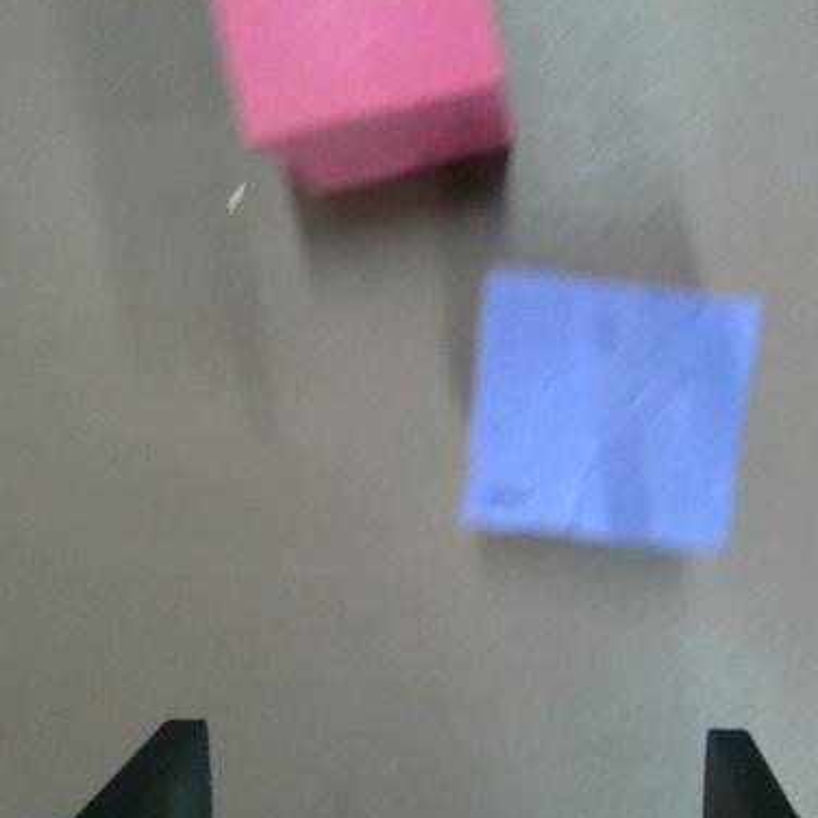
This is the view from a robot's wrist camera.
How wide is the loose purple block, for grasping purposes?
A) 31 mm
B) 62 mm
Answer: B
